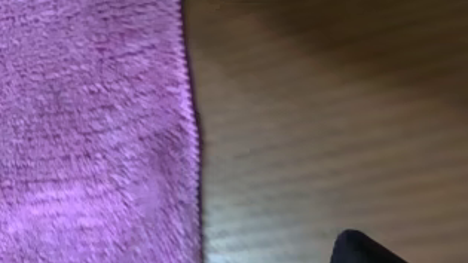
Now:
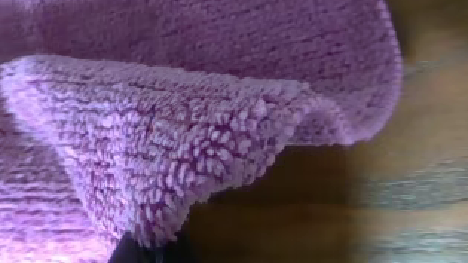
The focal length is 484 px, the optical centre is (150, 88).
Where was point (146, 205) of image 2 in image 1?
moved
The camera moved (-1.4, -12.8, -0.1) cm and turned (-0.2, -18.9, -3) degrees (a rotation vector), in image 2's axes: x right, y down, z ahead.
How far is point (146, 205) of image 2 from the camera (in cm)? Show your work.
Match in image 1: it moved, so can't triangulate
Depth by eye ≈ 8.9 cm
